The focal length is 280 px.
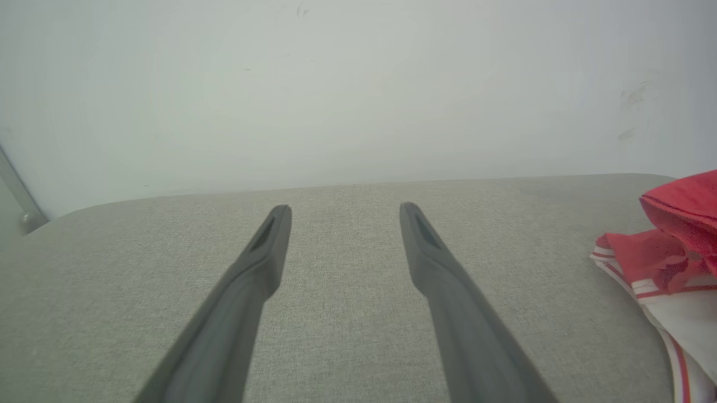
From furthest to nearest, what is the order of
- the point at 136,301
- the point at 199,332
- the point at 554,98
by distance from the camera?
1. the point at 554,98
2. the point at 136,301
3. the point at 199,332

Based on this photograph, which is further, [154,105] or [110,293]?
[154,105]

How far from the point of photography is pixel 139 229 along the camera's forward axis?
13.12 inches

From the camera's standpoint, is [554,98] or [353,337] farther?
[554,98]

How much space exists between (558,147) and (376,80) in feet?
1.536

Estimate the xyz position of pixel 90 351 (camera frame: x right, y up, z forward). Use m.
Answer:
(-0.202, -0.122, 0.191)

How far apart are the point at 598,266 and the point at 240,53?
0.611 metres

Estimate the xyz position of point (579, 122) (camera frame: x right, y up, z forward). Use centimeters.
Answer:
(51.0, 16.0, 61.4)

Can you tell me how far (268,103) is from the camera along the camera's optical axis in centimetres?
54.3

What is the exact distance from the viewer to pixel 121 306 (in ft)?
0.744

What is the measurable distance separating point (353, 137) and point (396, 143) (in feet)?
0.311

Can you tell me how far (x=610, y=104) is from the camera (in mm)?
601

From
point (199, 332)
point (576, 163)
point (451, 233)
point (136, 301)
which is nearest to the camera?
point (199, 332)

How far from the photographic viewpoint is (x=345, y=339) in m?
0.202

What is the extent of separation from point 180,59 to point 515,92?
0.667 meters

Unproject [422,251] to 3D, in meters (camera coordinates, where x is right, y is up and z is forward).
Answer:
(0.019, -0.018, 0.081)

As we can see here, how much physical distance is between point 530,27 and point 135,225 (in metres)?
0.743

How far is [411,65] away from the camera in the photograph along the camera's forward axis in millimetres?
531

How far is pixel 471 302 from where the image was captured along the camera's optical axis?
0.210ft

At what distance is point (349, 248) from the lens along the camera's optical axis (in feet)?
0.953

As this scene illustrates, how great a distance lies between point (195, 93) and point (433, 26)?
18.61 inches

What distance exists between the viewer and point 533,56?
1.773 ft

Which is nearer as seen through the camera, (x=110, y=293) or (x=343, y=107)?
(x=110, y=293)
